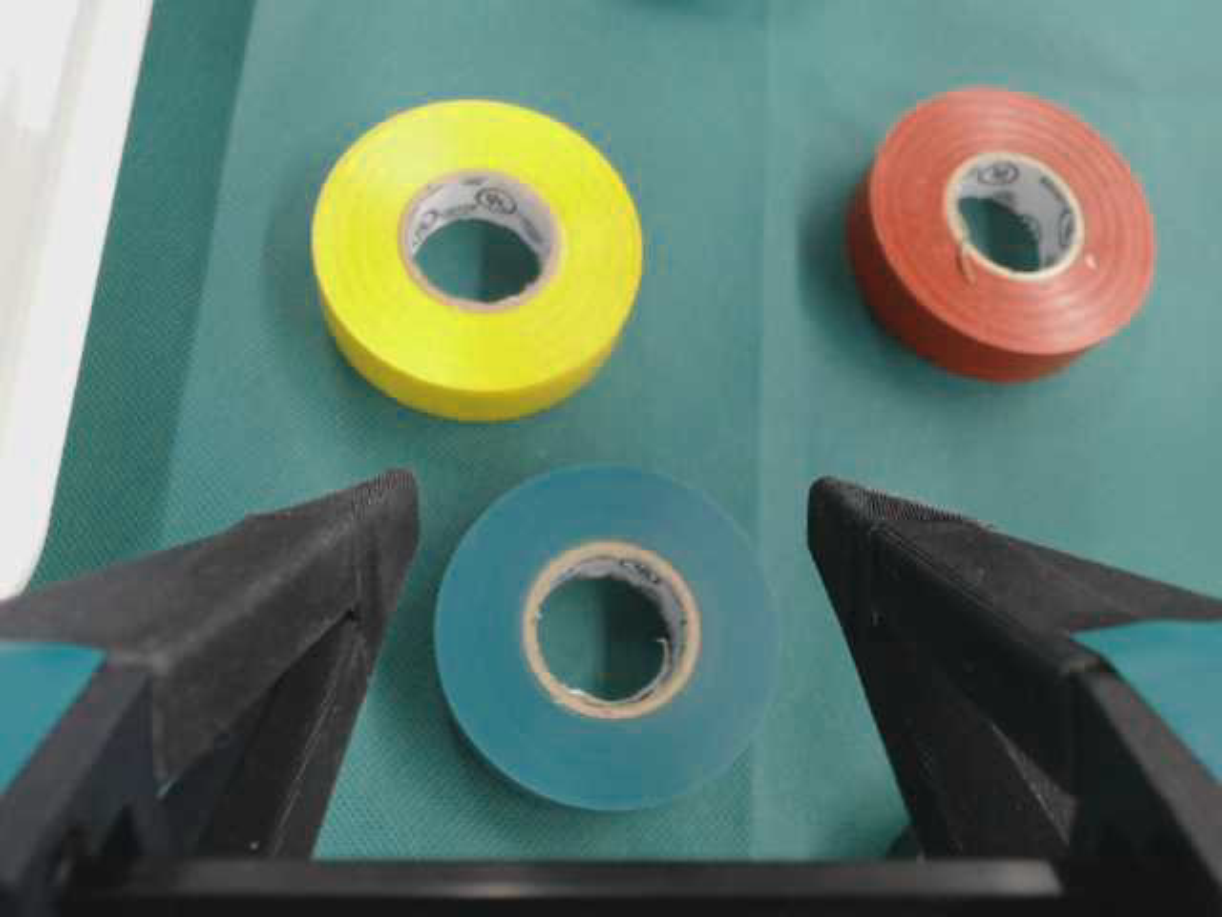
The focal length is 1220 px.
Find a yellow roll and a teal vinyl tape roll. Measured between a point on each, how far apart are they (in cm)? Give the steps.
Yellow roll: pixel (455, 358), depth ~ 26.2 cm
Teal vinyl tape roll: pixel (579, 749), depth ~ 23.8 cm
Gap across the image ~ 8.3 cm
Depth gap = 26.2 - 23.8 = 2.4 cm
Total distance = sqrt(gap across the image**2 + depth gap**2) = sqrt(8.3**2 + 2.4**2) = 8.6 cm
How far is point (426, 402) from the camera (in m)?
0.270
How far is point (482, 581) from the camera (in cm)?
24.7
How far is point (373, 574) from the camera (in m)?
0.151
